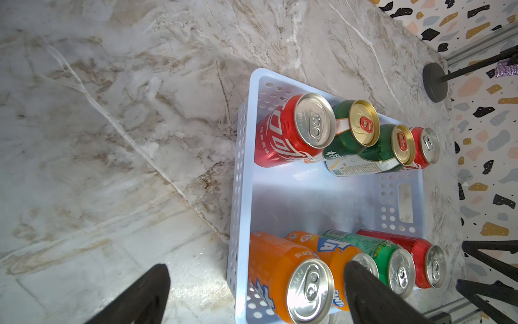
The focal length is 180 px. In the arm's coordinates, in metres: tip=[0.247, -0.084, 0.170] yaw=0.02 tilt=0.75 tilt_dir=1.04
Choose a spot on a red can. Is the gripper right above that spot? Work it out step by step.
Red can: pixel (295, 132)
Spot straight below the gripper: (202, 228)
Gap right in the picture ≈ 0.063 m
Gap up in the picture ≈ 0.095 m
Picture right, in the arm's axes = (cos(yaw), sin(yaw)) = (cos(0.02), sin(0.02)) = (1.000, 0.020)
Picture up, in the arm's axes = (-sin(yaw), cos(yaw)) = (-0.020, 1.000)
Move = gap right × picture right + gap up × picture up = 0.063 × (1.000, 0.020) + 0.095 × (-0.020, 1.000) = (0.061, 0.096) m
Goal = tip + move = (0.247, -0.084) + (0.061, 0.096) = (0.308, 0.012) m
Length of the move = √(0.061² + 0.096²) = 0.114 m
Lined up (within 0.02 m)? 0.114 ≥ 0.02, so no
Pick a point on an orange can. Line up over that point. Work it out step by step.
Orange can: pixel (290, 277)
Spot straight below the gripper: (202, 228)
Gap right in the picture ≈ 0.055 m
Gap up in the picture ≈ -0.027 m
Picture right, in the arm's axes = (cos(yaw), sin(yaw)) = (cos(0.02), sin(0.02)) = (1.000, 0.020)
Picture up, in the arm's axes = (-sin(yaw), cos(yaw)) = (-0.020, 1.000)
Move = gap right × picture right + gap up × picture up = 0.055 × (1.000, 0.020) + (-0.027) × (-0.020, 1.000) = (0.056, -0.026) m
Goal = tip + move = (0.247, -0.084) + (0.056, -0.026) = (0.303, -0.110) m
Length of the move = √(0.056² + (-0.026)²) = 0.062 m
Already lined up (within 0.02 m)? 0.062 ≥ 0.02, so no
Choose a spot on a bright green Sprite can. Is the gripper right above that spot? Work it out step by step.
Bright green Sprite can: pixel (392, 258)
Spot straight below the gripper: (202, 228)
Gap right in the picture ≈ 0.200 m
Gap up in the picture ≈ -0.030 m
Picture right, in the arm's axes = (cos(yaw), sin(yaw)) = (cos(0.02), sin(0.02)) = (1.000, 0.020)
Picture up, in the arm's axes = (-sin(yaw), cos(yaw)) = (-0.020, 1.000)
Move = gap right × picture right + gap up × picture up = 0.200 × (1.000, 0.020) + (-0.030) × (-0.020, 1.000) = (0.201, -0.026) m
Goal = tip + move = (0.247, -0.084) + (0.201, -0.026) = (0.448, -0.110) m
Length of the move = √(0.201² + (-0.026)²) = 0.203 m
Lined up (within 0.02 m)? 0.203 ≥ 0.02, so no
